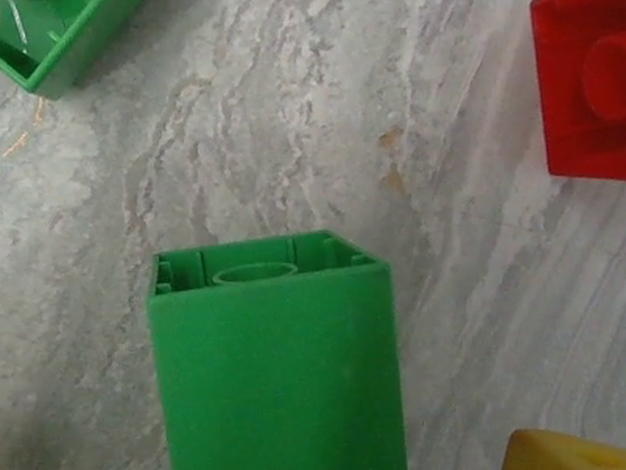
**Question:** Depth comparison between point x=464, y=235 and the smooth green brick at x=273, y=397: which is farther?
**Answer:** Point x=464, y=235

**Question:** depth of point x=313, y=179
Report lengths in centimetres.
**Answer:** Approximately 10.8 centimetres

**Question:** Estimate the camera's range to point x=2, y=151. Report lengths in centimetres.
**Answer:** Approximately 9.5 centimetres

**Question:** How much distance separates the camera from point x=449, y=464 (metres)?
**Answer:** Approximately 0.122 metres

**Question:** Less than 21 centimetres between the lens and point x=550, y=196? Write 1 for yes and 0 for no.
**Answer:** 1

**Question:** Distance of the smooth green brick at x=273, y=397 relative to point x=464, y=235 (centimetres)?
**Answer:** Approximately 5.4 centimetres

